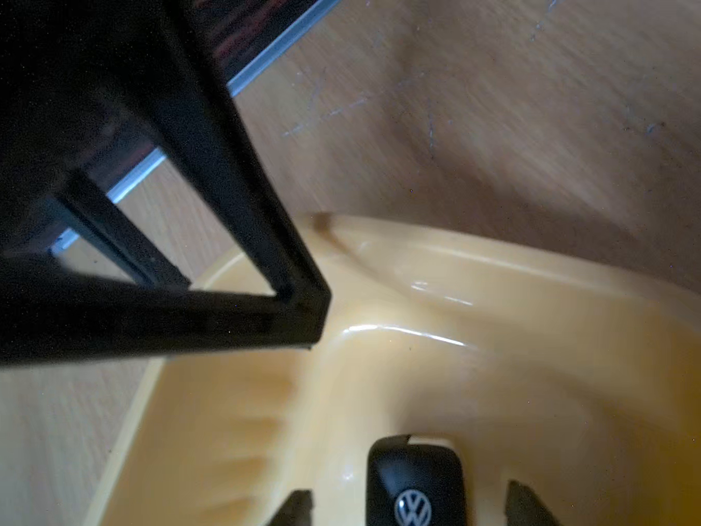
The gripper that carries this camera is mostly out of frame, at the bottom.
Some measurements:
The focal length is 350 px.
[request] Is the pointing axis of your fingers within 3.1 cm of the Volkswagen key fob at (417, 504)? Return a boolean.
[reply] True
[request] How far away along the pointing direction is the Volkswagen key fob at (417, 504) from the gripper fingertips? A rough figure will do.
[reply] Something like 1 cm.
